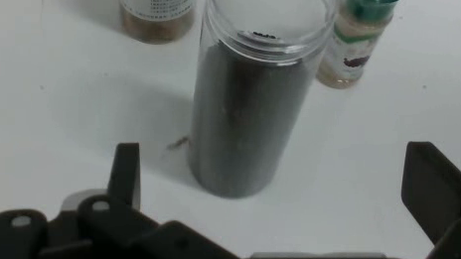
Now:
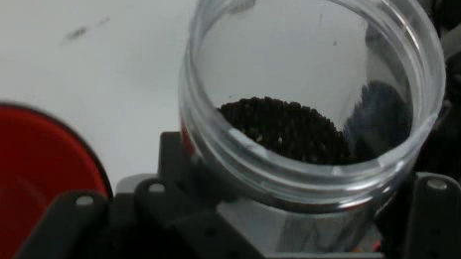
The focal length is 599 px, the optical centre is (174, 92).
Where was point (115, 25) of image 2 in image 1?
hidden
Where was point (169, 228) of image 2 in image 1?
on the gripper
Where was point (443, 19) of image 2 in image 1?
out of view
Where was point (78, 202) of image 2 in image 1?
on the gripper
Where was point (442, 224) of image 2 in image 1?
on the gripper
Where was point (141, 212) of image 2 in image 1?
on the gripper
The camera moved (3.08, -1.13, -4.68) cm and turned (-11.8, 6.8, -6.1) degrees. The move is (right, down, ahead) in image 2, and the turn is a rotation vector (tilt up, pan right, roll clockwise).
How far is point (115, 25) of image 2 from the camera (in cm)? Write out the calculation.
In image 1: hidden, so can't triangulate
Depth ~ 49.3 cm
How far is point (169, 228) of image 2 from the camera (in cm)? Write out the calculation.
In image 1: it moves with the camera, so can't triangulate
Depth ~ 12.1 cm
